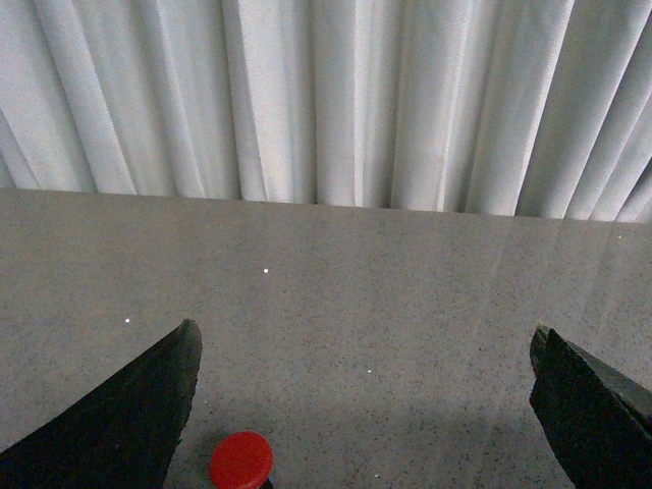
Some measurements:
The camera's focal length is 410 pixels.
Between the white curtain at 336,102 and pixel 223,284, which is at greater depth? Answer in JSON. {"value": "white curtain at 336,102"}
Please report the distance between the lens and pixel 289,255. Measure in centimetres. Answer in JSON. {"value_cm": 58.8}
how far pixel 239,318 from pixel 58,73
Measure in centimetres. Answer in JSON. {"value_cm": 51.0}
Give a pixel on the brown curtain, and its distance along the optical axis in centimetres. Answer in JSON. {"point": null, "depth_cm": null}
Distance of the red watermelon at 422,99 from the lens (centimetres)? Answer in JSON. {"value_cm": null}
What's the depth to the speckled grey table at 408,285 (centimetres)? Answer in JSON. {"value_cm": 52.6}
